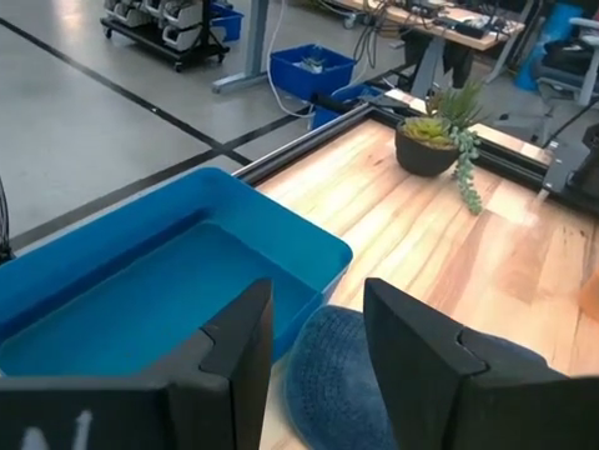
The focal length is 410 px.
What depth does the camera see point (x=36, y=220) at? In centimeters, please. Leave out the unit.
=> 156.8
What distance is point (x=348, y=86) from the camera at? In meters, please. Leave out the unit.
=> 2.930
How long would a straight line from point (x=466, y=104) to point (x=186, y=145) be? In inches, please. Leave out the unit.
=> 73.1
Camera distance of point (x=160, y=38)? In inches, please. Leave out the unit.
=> 117.5
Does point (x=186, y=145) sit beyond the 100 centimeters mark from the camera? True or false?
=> True
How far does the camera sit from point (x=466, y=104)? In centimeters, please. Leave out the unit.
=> 57.7
